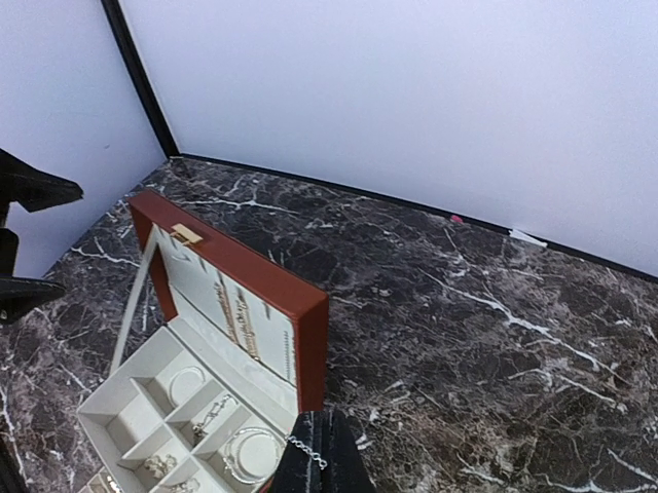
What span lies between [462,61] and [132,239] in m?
0.64

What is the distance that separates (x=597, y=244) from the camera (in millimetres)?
431

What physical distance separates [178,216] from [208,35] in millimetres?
468

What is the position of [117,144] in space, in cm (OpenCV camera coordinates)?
(-49.3, -25.3, 74.2)

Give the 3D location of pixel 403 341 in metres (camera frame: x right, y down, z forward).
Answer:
(0.100, 0.112, 0.402)

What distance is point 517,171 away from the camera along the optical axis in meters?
0.44

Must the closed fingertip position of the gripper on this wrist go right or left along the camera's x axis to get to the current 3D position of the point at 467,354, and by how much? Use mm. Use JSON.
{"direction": "right", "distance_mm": 172}

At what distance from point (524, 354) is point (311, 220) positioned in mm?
379

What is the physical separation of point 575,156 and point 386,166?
303 millimetres

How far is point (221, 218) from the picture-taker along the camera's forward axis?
62.0 cm

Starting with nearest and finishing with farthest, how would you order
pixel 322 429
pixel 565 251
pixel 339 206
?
pixel 322 429
pixel 565 251
pixel 339 206

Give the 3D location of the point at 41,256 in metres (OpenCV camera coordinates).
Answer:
(-0.638, 0.020, 0.637)

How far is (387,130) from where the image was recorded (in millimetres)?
520

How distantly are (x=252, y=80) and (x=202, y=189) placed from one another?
0.25 metres

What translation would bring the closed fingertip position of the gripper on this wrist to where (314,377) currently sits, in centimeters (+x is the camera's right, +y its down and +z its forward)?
(-0.4, 3.6, 13.6)

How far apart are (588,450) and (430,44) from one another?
51.8 centimetres

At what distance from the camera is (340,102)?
52.6cm

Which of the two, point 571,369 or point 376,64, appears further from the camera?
point 376,64

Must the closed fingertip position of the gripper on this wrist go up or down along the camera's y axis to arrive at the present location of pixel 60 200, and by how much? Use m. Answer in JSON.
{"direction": "up", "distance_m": 0.085}

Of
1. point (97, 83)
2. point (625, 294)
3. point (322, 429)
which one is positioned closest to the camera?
point (322, 429)

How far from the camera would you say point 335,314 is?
444mm

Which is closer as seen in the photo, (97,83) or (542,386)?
(542,386)

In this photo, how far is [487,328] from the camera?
391 mm

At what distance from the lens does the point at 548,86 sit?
13.22 inches

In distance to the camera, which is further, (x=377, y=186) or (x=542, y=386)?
(x=377, y=186)

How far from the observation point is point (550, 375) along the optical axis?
331 millimetres

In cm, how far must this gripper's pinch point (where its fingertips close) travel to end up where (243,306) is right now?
17.8
